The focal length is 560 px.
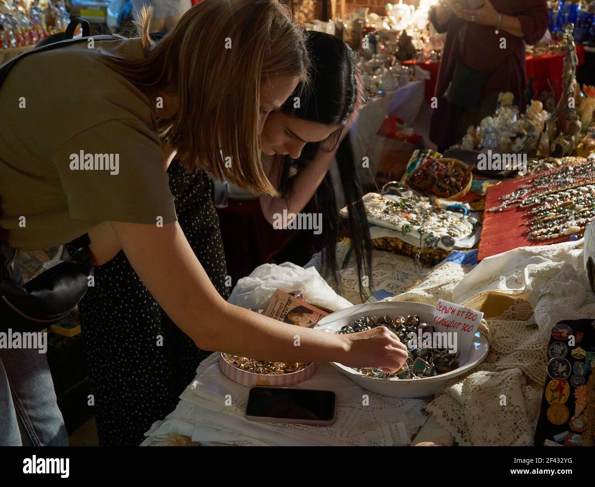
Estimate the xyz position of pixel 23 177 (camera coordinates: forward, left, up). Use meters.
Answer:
(0.88, 0.43, 0.10)

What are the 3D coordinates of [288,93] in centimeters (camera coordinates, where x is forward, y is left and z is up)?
(96, 2, 26)

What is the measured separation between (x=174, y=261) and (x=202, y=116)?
0.24 meters

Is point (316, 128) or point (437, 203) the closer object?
point (316, 128)

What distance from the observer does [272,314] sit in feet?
4.26

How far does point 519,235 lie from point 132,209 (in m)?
1.32

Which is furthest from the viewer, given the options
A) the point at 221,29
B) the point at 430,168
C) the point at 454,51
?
the point at 454,51

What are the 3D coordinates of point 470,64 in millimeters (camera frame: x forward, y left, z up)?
(3463, -1061, 1097)

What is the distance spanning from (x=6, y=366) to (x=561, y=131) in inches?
96.3

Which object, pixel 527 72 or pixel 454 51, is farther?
pixel 527 72

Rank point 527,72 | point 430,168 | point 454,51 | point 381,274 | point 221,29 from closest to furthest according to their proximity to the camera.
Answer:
point 221,29
point 381,274
point 430,168
point 454,51
point 527,72

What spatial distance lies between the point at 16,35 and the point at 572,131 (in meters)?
2.62

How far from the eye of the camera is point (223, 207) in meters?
2.57

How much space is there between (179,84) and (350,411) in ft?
2.08

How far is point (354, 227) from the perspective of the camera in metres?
1.89

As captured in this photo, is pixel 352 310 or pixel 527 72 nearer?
pixel 352 310

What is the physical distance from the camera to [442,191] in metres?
2.35

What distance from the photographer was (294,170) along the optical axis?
5.71 feet

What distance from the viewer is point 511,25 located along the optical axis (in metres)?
3.29

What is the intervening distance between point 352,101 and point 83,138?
0.73 m

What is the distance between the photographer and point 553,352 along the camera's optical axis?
0.91 m

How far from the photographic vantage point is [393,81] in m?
3.92

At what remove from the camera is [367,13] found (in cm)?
605
